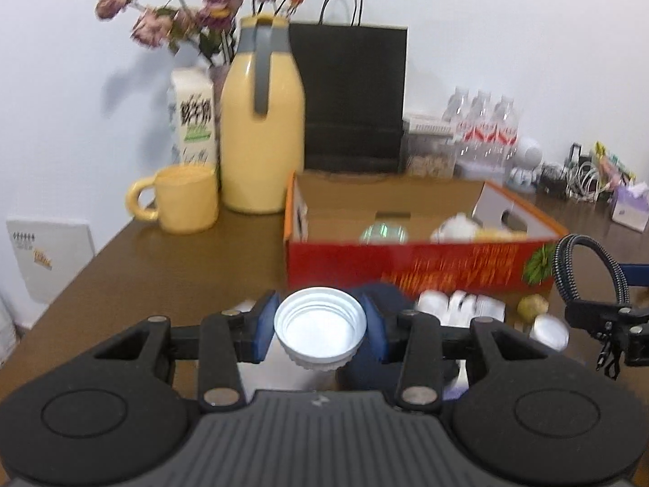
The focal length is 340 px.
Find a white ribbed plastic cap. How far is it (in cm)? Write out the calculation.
Location: (319, 328)
Edges: (278, 306), (358, 347)
Apparent size = √((358 − 278)² + (347 − 306)²) = 90 px
Real size ≈ 3.4 cm
Depth = focal length × real size ÷ apparent size = 340 × 3.4 ÷ 90 = 12.8 cm
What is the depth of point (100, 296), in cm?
30.0
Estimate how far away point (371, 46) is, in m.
0.572
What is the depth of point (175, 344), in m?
0.091
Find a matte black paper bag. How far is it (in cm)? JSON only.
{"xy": [353, 94], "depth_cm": 60.9}
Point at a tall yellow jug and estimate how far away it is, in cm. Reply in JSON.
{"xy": [263, 124], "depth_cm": 47.8}
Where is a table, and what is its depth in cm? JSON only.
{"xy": [151, 270], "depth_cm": 35.8}
